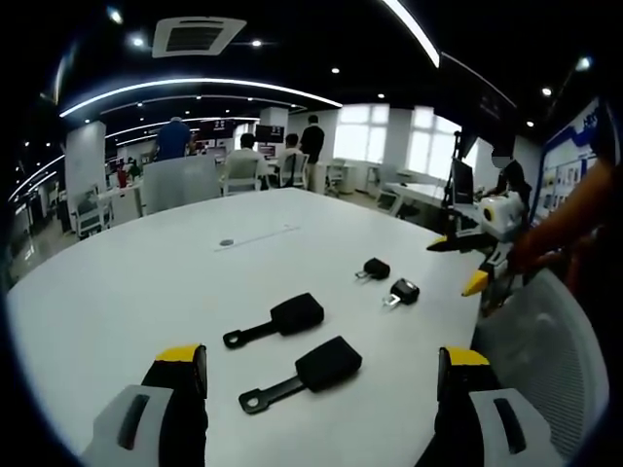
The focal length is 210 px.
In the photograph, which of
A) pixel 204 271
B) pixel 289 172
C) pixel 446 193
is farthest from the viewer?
pixel 289 172

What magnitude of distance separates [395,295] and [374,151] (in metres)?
4.757

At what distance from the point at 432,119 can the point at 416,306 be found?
4.586 metres

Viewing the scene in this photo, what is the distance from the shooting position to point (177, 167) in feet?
2.766

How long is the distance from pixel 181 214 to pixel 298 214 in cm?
50.6

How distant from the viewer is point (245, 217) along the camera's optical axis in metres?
0.718

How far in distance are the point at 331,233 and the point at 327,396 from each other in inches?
19.52

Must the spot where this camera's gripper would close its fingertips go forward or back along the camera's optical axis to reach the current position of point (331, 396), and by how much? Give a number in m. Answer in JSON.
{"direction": "forward", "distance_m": 0.085}

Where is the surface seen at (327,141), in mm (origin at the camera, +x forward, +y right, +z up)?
(5179, 180, 2969)

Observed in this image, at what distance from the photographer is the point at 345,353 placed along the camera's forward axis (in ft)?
0.749

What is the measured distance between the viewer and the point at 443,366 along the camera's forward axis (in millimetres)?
77

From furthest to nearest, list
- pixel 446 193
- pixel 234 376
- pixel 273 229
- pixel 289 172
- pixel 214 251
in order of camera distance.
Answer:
pixel 289 172 > pixel 446 193 > pixel 273 229 > pixel 214 251 > pixel 234 376

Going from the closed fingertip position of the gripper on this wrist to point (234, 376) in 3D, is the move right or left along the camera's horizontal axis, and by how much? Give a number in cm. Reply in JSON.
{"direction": "left", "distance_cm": 11.4}

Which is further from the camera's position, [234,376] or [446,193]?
[446,193]

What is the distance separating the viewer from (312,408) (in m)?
0.185

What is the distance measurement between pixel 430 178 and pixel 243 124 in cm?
537.6

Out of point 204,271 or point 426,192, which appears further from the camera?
point 426,192

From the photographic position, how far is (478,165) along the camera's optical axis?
278.6 cm

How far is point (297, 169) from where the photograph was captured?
2965mm

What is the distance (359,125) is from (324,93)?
4.172 feet

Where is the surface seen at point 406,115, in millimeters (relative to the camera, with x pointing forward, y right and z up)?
(3575, 1884, 2943)

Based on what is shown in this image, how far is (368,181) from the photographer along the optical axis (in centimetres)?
452.0

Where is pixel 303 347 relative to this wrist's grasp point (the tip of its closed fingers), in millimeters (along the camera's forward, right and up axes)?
(151, -29, -82)

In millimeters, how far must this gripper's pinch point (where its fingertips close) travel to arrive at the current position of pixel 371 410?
158

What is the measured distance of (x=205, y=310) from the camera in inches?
11.84

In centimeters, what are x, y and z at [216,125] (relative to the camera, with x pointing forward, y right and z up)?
(289.2, -189.4, 223.8)

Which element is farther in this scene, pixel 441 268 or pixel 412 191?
pixel 412 191
